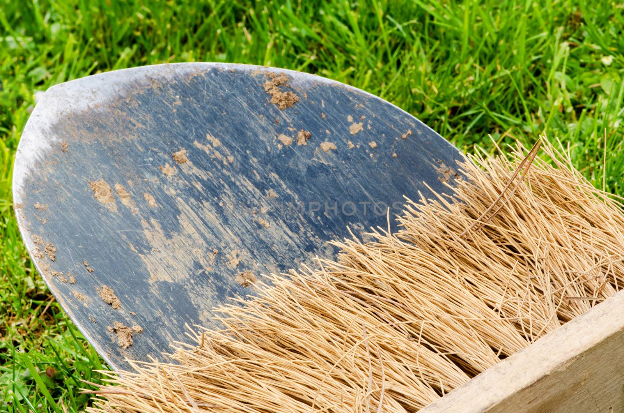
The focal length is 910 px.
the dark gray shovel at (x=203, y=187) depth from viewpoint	49.3 cm.
